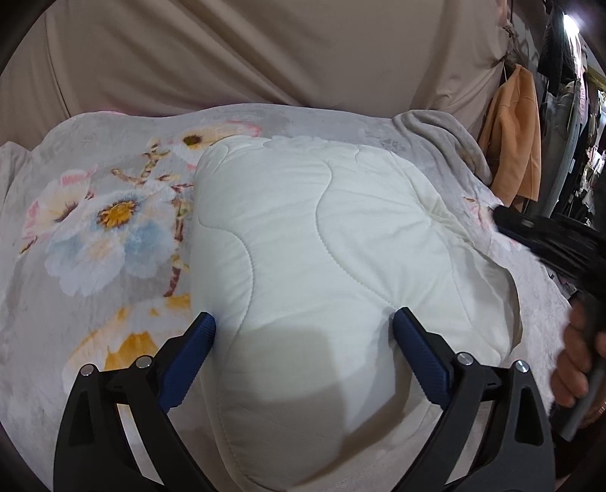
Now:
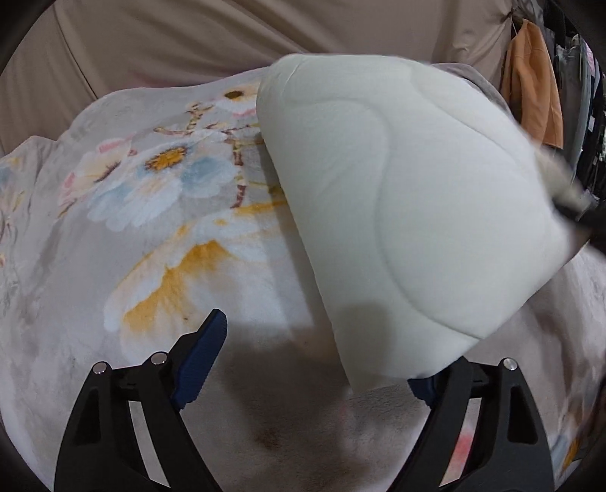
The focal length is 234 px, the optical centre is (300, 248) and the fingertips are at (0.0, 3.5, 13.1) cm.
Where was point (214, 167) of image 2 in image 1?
[156, 239]
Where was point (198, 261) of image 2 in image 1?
[133, 351]
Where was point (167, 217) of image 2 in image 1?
[110, 293]
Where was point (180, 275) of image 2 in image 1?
[119, 361]
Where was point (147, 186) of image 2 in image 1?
[96, 246]
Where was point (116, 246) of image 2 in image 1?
[67, 312]
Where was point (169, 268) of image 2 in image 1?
[111, 353]
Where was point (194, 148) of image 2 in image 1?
[142, 206]
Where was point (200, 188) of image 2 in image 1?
[140, 264]
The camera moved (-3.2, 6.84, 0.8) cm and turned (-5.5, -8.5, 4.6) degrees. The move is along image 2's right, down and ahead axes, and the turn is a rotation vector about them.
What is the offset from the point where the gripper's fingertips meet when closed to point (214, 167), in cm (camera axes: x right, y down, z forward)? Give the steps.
Same point in image 1: (156, 239)
Lens distortion: too large to triangulate
Depth ≈ 23.7 cm
Right of the camera ≈ -9.6 cm
Down from the camera ≈ -9.0 cm
Offset = (right, down, depth) − fingertips = (-9.6, -9.0, 23.7) − (0.0, 3.5, 13.1) = (-9.6, -12.5, 10.6) cm
If I closed now, would that point be between the fingertips? no
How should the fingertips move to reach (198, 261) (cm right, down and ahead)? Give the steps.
Same point in image 1: (133, 351)
Lens distortion: too large to triangulate
Depth ≈ 15.5 cm
Right of the camera ≈ -7.3 cm
Down from the camera ≈ 0.9 cm
Offset = (right, down, depth) − fingertips = (-7.3, 0.9, 15.5) − (0.0, 3.5, 13.1) = (-7.3, -2.6, 2.4) cm
If I closed now, would that point be between the fingertips? no
